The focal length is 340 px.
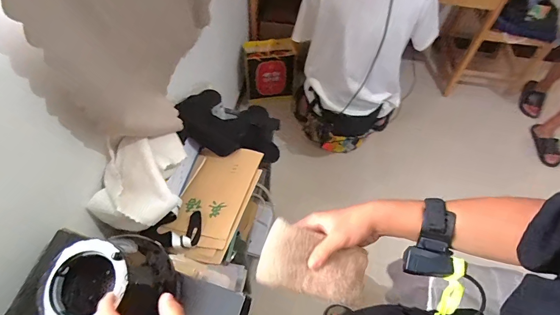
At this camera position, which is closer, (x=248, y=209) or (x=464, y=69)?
(x=248, y=209)

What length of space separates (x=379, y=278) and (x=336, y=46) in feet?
2.95

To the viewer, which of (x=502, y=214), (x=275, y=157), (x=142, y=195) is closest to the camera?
(x=502, y=214)

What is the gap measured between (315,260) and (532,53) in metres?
1.89

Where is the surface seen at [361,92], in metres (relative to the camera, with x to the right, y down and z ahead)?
(0.303, -0.240, 1.251)

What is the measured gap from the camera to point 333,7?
3.570ft

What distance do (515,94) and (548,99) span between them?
142mm

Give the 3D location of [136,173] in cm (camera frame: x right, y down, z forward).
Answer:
(-29.3, 3.3, 69.0)

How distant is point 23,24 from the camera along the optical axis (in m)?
0.42

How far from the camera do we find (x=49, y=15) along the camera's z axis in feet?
1.57

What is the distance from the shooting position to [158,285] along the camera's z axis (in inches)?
18.93

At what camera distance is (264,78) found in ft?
5.57

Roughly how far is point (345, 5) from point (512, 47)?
1152mm

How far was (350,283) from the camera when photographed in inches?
17.05

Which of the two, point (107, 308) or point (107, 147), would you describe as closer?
point (107, 308)

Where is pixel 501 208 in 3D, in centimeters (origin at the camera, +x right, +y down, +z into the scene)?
(25.7, 5.9, 39.2)

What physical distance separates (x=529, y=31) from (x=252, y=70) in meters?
1.29

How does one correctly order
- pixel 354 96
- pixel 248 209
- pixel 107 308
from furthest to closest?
pixel 354 96 → pixel 248 209 → pixel 107 308

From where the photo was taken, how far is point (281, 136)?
1658mm

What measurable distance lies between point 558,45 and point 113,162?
1.67 m

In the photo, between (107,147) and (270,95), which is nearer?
(107,147)

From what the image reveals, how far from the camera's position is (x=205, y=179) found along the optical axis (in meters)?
0.83

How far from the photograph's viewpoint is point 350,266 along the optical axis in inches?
17.39
